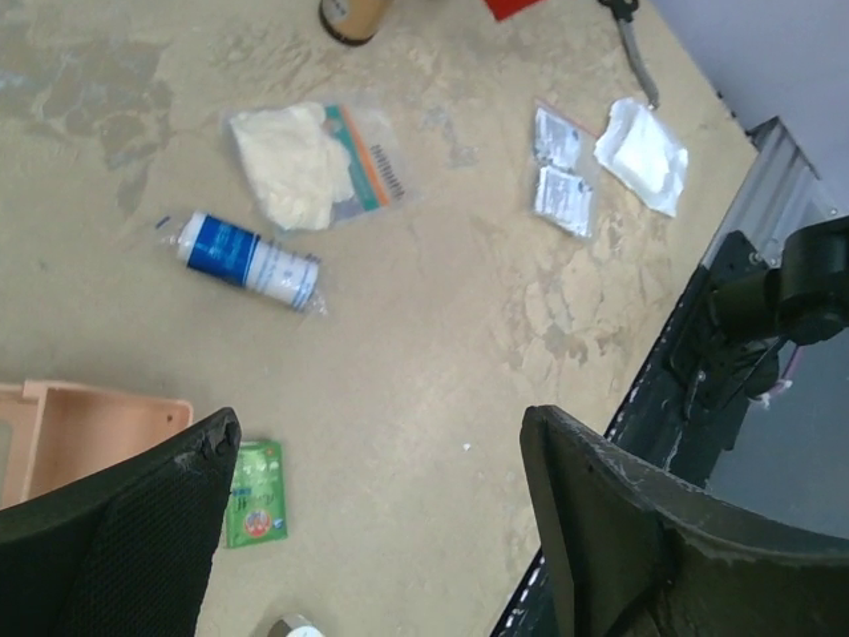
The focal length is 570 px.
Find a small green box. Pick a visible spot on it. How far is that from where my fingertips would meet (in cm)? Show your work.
Where the fingertips would meet: pixel (391, 420), depth ≈ 14.8 cm
Small green box: pixel (254, 511), depth ≈ 32.2 cm
Ahead = object depth - fingertip depth = 32.2 - 14.8 = 17.4 cm
Right of the fingertips ≈ -8.7 cm
Down from the fingertips ≈ 8.1 cm
Total distance = √(ahead² + right² + down²) = √(17.4² + (-8.7)² + 8.1²) = 21.1 cm
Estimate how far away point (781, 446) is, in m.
0.57
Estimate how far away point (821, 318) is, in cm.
44.9
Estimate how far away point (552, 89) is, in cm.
52.6
